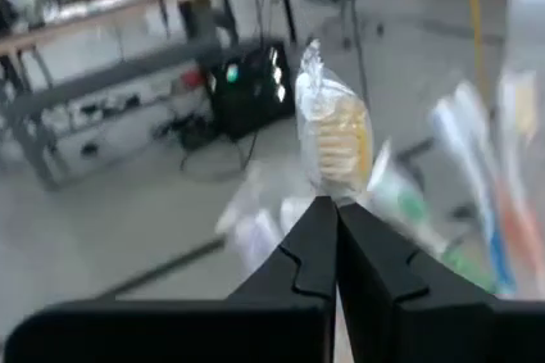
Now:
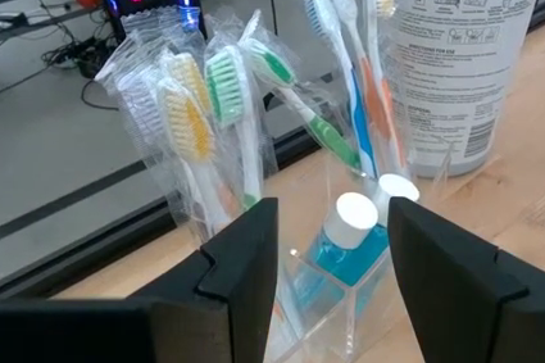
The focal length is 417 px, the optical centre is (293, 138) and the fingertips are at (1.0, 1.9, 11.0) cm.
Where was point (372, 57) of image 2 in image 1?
[511, 181]
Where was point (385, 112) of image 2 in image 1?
[529, 240]
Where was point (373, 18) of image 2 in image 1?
[511, 139]
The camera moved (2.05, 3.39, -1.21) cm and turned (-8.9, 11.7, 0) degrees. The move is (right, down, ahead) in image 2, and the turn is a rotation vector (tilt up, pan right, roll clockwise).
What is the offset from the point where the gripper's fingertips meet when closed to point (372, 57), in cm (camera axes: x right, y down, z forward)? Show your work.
Match in image 1: (511, 181)
Lens distortion: small
Corrected for the turn = (511, 181) rotated by (8.9, -11.7, 0) degrees = (411, 115)
Disparity in y = 115 - 57 = 58 px
Pixels from centre = 115 - 138 = -23 px
Depth = (focal length * move down - pixels from centre * move ahead) / disparity = (417 * 3.39 - (-23) * (-1.21)) / 58 = (1413.63 - 27.83) / 58 = 1385.8 / 58 = 23.9 cm
Right of the camera = (x - centre x) * depth / focal length = (372 - 293) * 23.9 / 417 = 4.5 cm
Down from the camera = (y - centre y) * depth / focal length = (57 - 138) * 23.9 / 417 = -4.6 cm
Offset = (right, down, depth) - fingertips = (4.5, -4.6, 23.9) - (1.0, 1.9, 11.0) = (3.5, -6.5, 12.9) cm
Would closing now pinch that exact spot? no
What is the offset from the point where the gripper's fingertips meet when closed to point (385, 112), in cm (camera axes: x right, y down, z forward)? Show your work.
Match in image 1: (529, 240)
Lens distortion: small
Corrected for the turn = (529, 240) rotated by (8.9, -11.7, 0) degrees = (423, 167)
Disparity in y = 167 - 112 = 55 px
Pixels from centre = 167 - 138 = 29 px
Depth = (focal length * move down - pixels from centre * move ahead) / disparity = (417 * 3.39 - 29 * (-1.21)) / 55 = (1413.63 - (-35.09)) / 55 = 1448.72 / 55 = 26.3 cm
Right of the camera = (x - centre x) * depth / focal length = (385 - 293) * 26.3 / 417 = 5.8 cm
Down from the camera = (y - centre y) * depth / focal length = (112 - 138) * 26.3 / 417 = -1.6 cm
Offset = (right, down, depth) - fingertips = (5.8, -1.6, 26.3) - (1.0, 1.9, 11.0) = (4.8, -3.5, 15.3) cm
Would closing now pinch that exact spot? no
